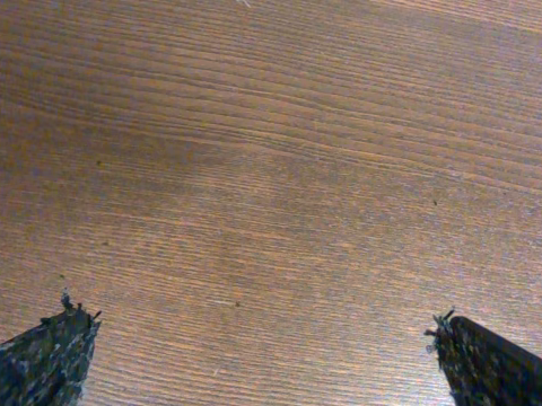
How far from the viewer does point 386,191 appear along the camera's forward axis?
7.87 inches

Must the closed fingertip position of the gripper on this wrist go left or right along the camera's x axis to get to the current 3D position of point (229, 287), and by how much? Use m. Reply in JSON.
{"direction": "left", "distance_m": 0.021}

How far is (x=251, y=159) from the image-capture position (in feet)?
0.650

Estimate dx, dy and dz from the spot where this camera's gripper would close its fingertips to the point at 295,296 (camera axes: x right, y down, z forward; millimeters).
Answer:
(12, 14, 92)

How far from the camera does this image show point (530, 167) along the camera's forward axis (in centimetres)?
20.8

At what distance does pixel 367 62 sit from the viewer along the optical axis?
213 mm

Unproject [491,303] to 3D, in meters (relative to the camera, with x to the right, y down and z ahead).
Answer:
(0.118, 0.054, 0.192)

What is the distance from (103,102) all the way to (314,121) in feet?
0.379

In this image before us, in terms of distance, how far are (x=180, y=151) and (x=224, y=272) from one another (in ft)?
0.223

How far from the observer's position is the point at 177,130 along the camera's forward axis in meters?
0.198

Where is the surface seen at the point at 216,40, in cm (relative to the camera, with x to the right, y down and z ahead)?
(-3.1, -9.3, 21.0)

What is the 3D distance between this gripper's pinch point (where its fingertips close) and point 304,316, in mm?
94

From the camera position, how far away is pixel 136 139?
7.72 inches

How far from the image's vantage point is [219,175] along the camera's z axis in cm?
19.5

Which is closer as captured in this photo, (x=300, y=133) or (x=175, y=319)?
(x=175, y=319)

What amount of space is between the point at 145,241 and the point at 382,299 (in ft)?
0.411

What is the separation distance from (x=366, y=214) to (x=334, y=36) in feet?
0.351

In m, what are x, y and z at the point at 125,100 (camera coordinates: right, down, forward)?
(-0.079, -0.056, 0.200)

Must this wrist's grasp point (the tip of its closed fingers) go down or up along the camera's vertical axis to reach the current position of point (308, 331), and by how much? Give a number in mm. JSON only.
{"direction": "down", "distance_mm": 31}

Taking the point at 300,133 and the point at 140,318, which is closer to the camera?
the point at 140,318

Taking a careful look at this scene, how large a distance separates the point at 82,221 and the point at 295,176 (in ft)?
0.366

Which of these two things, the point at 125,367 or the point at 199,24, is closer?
the point at 125,367

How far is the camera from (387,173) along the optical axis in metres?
0.202

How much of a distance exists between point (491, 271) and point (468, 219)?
0.030 m

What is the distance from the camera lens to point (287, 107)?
0.672 feet
